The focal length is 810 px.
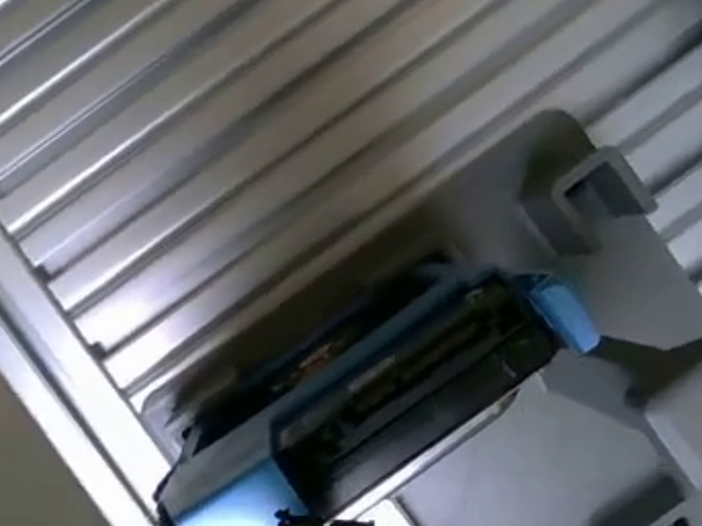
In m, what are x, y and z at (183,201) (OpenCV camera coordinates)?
(-0.070, -0.025, 0.328)

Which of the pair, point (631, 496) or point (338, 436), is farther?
point (631, 496)

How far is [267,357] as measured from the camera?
1.077ft

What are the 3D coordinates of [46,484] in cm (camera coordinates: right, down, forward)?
(-44.7, 32.5, 114.4)

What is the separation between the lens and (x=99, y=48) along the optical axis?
1.063 ft

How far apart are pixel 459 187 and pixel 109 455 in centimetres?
18.3

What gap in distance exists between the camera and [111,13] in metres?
0.32

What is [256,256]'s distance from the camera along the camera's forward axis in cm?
33.1

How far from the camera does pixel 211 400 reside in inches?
11.53

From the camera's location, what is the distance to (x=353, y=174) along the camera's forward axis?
1.097 feet

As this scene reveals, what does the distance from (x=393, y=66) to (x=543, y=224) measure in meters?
0.09

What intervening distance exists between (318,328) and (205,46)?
12.5 centimetres

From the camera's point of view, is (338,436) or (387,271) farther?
(387,271)

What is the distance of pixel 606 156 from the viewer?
29.9cm

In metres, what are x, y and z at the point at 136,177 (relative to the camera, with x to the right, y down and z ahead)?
(-0.089, -0.036, 0.327)

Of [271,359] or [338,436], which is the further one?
[271,359]

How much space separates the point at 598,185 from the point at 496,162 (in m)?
0.04

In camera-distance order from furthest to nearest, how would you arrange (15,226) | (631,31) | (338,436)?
(631,31), (15,226), (338,436)

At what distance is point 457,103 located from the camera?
1.108 feet

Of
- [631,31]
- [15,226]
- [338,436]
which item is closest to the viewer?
[338,436]

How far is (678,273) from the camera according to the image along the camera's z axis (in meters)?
0.34

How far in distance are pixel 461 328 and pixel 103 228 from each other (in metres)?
0.19
